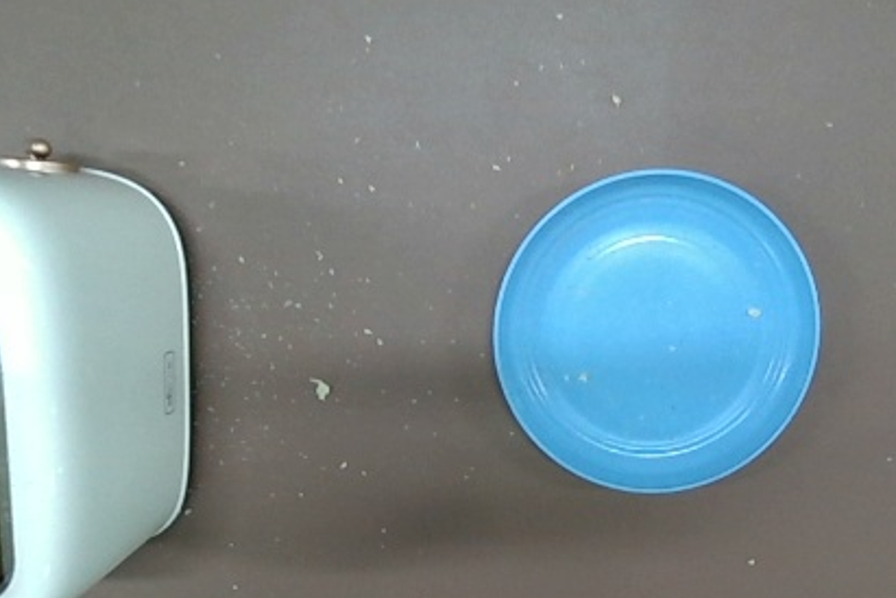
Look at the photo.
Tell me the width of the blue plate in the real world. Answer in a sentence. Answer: From the image, the width of the blue plate is estimated at 0.198 m.
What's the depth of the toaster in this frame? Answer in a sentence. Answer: In this image, the depth of the toaster is roughly 0.372 m.
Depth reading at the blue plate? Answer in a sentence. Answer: The camera is separated from the blue plate by 0.527 m.
